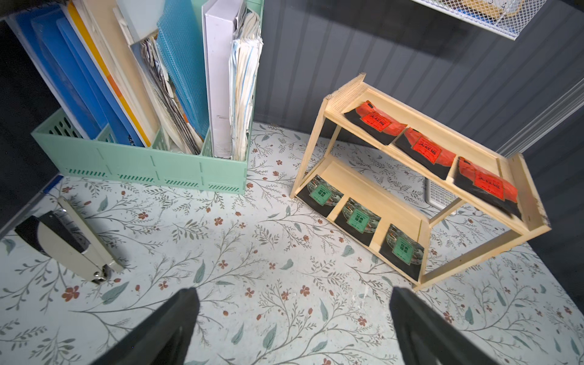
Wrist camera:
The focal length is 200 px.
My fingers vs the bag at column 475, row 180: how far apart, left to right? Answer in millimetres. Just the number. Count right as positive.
258

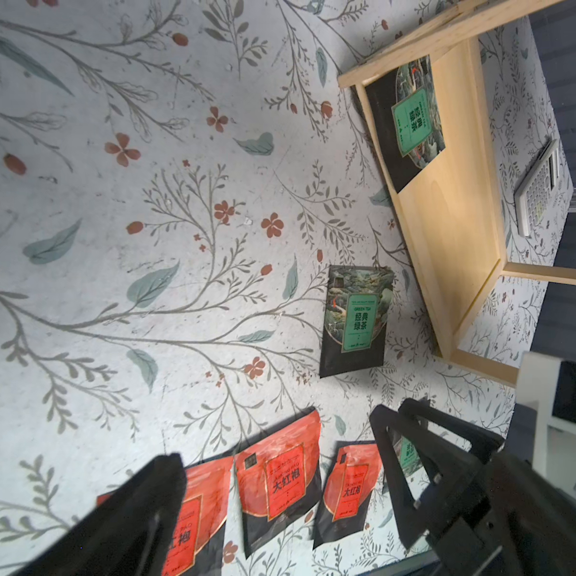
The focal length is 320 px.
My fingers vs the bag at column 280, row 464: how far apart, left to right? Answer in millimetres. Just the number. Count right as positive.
-41

